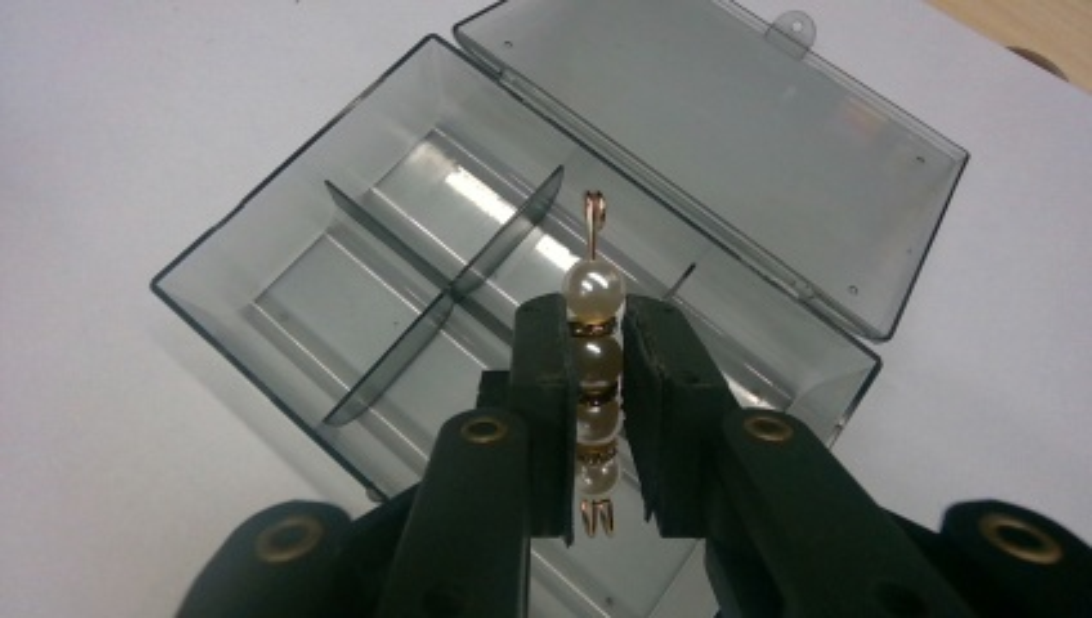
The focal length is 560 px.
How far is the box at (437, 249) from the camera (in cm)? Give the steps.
Real span ≈ 29.3 cm
Opposite edges: (152, 284), (953, 186)
Span in the image = √((953 - 152)² + (284 - 186)²) = 807 px
Distance = focal length × real span / span in the image = 560 × 29.3 / 807 = 20.3 cm
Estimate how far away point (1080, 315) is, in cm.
21.8
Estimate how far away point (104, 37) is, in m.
0.239
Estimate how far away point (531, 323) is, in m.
0.096
